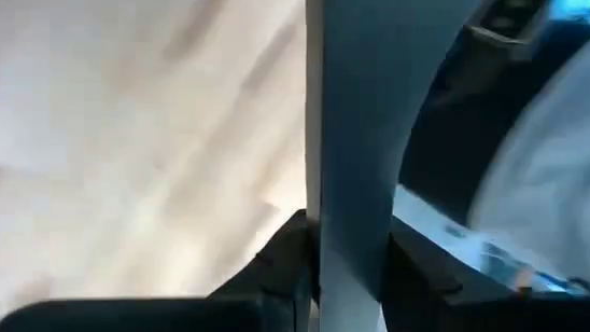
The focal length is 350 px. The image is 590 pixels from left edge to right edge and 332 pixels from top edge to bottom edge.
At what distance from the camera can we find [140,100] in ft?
0.58

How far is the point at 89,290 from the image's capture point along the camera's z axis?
0.22 metres

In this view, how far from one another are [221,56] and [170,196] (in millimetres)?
94

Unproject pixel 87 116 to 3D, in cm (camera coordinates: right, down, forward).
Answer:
(-9.6, -2.3, 16.5)

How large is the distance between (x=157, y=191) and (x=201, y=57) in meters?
0.09

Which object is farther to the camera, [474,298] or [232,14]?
[232,14]

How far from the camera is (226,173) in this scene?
24.4cm

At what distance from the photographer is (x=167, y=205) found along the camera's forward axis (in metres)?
0.23

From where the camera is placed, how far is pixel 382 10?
62mm

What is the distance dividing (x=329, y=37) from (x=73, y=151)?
15.6cm

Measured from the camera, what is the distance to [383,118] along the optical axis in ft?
0.24

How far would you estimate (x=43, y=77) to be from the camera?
5.72 inches

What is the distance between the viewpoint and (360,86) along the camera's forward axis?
0.07 meters

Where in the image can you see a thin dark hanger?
(347, 135)

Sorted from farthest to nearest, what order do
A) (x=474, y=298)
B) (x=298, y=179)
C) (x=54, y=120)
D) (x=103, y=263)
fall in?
(x=298, y=179)
(x=103, y=263)
(x=54, y=120)
(x=474, y=298)

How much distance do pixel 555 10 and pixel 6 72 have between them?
0.35 metres

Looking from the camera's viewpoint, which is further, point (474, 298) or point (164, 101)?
point (164, 101)

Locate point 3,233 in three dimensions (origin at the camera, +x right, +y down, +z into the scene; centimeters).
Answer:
(-13.8, 3.2, 16.9)
